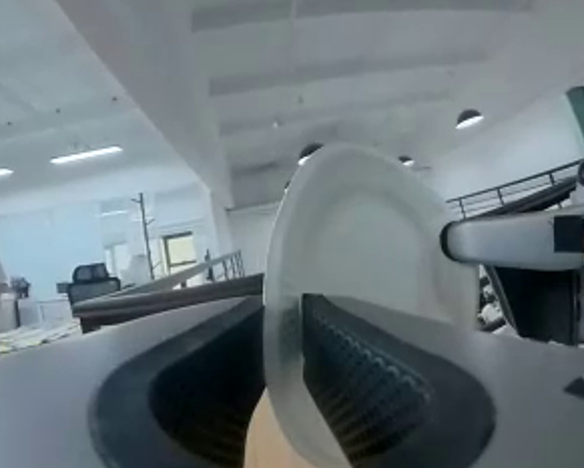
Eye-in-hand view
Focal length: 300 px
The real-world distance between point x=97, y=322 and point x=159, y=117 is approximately 71.6 in.
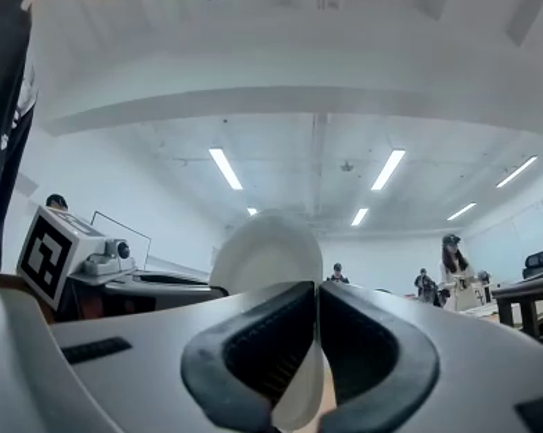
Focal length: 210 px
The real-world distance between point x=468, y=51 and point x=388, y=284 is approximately 241.0 in.
